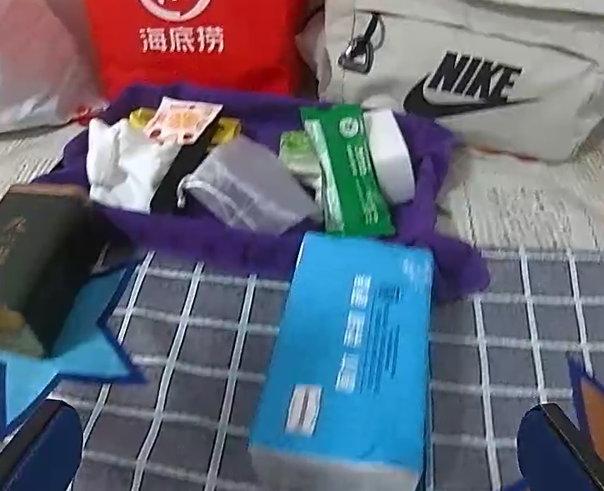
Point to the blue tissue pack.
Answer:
[348,366]

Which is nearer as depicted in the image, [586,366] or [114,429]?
[114,429]

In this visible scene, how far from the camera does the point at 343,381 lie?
10.19 inches

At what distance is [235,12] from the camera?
0.469 metres

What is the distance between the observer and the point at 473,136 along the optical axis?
503 millimetres

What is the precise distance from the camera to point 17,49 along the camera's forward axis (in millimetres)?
456

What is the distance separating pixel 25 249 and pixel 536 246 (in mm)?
412

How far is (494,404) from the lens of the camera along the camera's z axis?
12.13 inches

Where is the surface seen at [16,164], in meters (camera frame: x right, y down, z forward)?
(-0.315, -0.091, 0.498)

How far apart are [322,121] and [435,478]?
29.3 centimetres

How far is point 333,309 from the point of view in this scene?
0.294 m

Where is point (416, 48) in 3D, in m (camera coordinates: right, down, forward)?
(0.111, -0.193, 0.468)

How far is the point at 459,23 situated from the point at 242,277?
0.323 meters

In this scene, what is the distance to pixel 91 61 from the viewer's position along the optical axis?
564 mm

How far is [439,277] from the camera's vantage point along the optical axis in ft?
1.199

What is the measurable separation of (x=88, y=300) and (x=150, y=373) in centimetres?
8.7

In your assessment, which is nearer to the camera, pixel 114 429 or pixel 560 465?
pixel 560 465

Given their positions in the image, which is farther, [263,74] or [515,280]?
[263,74]
